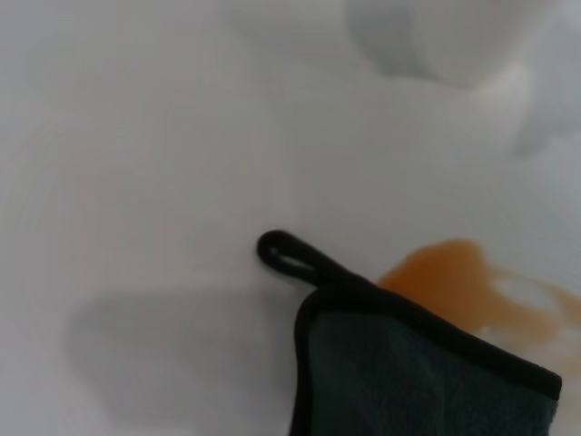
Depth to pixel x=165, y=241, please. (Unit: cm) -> 23.5
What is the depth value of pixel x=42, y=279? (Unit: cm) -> 22.9
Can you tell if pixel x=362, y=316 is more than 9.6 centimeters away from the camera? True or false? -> True.
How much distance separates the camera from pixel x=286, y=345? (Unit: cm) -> 22.2
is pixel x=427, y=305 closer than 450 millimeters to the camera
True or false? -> True.
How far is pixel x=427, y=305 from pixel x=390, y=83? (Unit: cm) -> 10.6
